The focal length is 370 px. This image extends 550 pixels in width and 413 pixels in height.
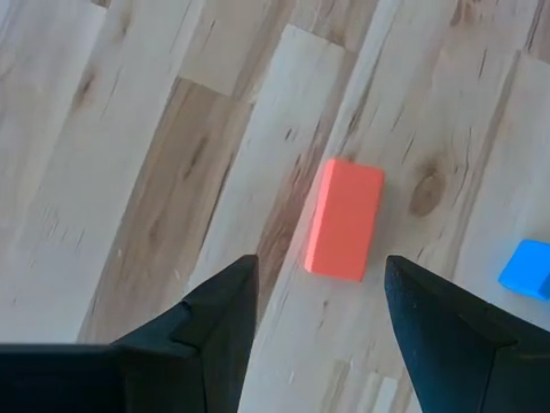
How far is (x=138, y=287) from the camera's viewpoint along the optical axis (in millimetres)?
194

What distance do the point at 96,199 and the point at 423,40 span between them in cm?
19.7

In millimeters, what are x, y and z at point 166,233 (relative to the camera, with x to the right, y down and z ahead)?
(-56, 14, 195)

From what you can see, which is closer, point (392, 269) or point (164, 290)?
point (392, 269)

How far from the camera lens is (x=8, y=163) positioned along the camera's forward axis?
0.189 meters

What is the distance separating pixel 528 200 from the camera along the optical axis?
0.692ft

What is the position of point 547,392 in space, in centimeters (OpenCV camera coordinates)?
(3.7, 2.5, 4.8)

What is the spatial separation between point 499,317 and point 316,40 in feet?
0.576

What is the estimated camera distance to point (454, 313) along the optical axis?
6.9 centimetres

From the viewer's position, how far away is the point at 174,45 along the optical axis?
0.196m

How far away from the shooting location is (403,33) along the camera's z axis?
206 millimetres

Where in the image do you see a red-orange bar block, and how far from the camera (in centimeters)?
(344,218), 19.0 centimeters

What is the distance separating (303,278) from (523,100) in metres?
0.167

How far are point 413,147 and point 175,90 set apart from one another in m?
0.132

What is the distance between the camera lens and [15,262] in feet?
0.620

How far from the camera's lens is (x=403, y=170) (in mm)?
205

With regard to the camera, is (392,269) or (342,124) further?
(342,124)
